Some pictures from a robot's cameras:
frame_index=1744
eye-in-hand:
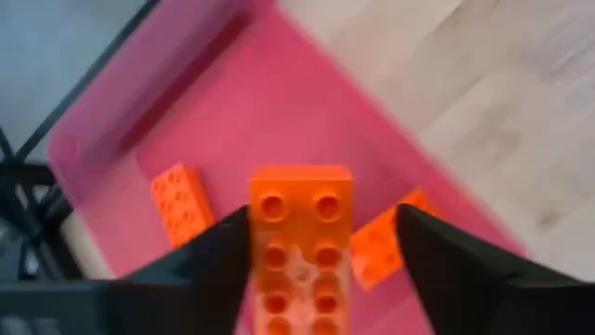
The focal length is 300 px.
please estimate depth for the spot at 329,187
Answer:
9 cm.
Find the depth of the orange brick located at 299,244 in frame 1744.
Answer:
9 cm.
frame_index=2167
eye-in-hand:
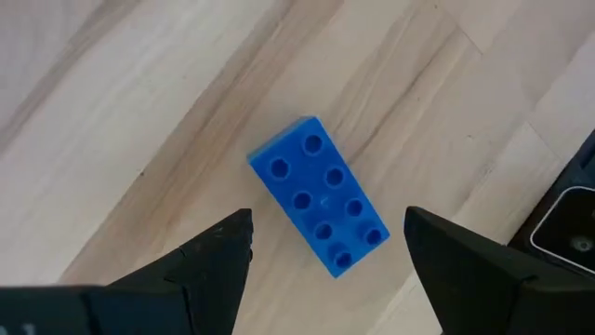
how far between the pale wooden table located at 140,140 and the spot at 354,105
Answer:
9 cm.
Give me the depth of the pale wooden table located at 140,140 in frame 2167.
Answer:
12 cm.
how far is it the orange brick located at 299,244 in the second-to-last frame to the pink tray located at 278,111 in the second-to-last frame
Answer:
16 cm.
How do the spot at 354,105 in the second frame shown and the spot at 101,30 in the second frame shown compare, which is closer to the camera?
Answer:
The spot at 101,30 in the second frame shown.
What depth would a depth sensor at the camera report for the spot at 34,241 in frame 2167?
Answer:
12 cm.
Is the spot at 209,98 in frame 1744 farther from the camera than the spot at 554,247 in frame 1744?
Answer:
Yes.
